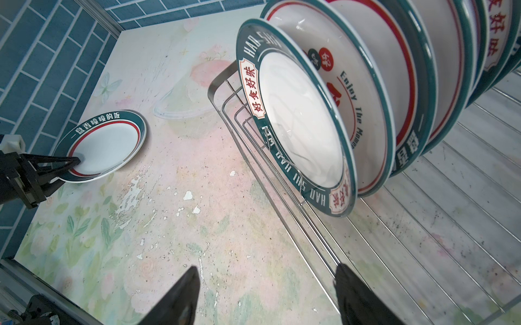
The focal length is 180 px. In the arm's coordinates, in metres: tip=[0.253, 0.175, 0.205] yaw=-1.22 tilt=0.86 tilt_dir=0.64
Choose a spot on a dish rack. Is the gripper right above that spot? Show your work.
Dish rack: at (426, 238)
Where the gripper would land: (306, 252)
Offset right in the image ≈ 0.150 m
Offset up in the image ≈ 0.017 m
Image right, in the arm's axes = (cos(yaw), sin(yaw)) = (cos(-1.22), sin(-1.22)) = (0.344, -0.939)
Image up, in the arm's axes = (-sin(yaw), cos(yaw)) = (0.939, 0.344)
Move = offset right × image right + offset up × image up = 0.150 × (0.344, -0.939) + 0.017 × (0.939, 0.344) = (0.068, -0.135) m
Target = tip + move = (0.253, 0.175) + (0.068, -0.135) = (0.321, 0.040) m
Length of the move = √(0.068² + (-0.135)²) = 0.151 m
Lined up (within 0.02 m)? 0.151 ≥ 0.02, so no
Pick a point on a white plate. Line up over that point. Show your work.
White plate: at (321, 32)
Where the gripper would land: (306, 252)
Offset right in the image ≈ 0.045 m
Offset up in the image ≈ 0.153 m
Image right, in the arm's axes = (cos(yaw), sin(yaw)) = (cos(-1.22), sin(-1.22)) = (0.344, -0.939)
Image up, in the arm's axes = (-sin(yaw), cos(yaw)) = (0.939, 0.344)
Move = offset right × image right + offset up × image up = 0.045 × (0.344, -0.939) + 0.153 × (0.939, 0.344) = (0.159, 0.010) m
Target = tip + move = (0.253, 0.175) + (0.159, 0.010) = (0.412, 0.185) m
Length of the move = √(0.159² + 0.010²) = 0.159 m
Lined up before moving (within 0.02 m)? 0.159 ≥ 0.02, so no
